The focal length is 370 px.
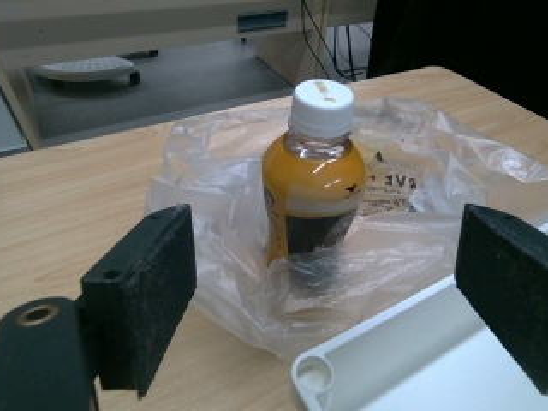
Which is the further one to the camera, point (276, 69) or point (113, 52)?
point (276, 69)

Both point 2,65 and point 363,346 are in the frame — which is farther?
point 2,65

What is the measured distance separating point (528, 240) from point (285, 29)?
5.298 feet

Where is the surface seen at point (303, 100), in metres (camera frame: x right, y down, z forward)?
(0.014, -0.048, 0.170)

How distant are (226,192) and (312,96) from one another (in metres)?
0.093

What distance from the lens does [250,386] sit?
23.7 centimetres

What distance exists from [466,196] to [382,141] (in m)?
0.087

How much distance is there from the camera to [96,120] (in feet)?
5.169

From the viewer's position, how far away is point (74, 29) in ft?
3.906

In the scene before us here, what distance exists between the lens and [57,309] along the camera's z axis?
6.4cm

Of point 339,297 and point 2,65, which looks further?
point 2,65

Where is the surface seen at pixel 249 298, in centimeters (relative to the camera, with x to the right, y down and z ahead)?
(-1.3, 4.8, 19.2)

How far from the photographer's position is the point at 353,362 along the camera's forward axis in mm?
192

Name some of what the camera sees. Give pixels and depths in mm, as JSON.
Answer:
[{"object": "bottle", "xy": [314, 172], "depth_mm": 183}, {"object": "bag", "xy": [439, 172], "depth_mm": 341}]

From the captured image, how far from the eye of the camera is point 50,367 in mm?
52

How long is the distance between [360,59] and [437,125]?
1723 mm

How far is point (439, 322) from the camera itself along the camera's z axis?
224 mm

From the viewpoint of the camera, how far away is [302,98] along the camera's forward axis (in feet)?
0.562
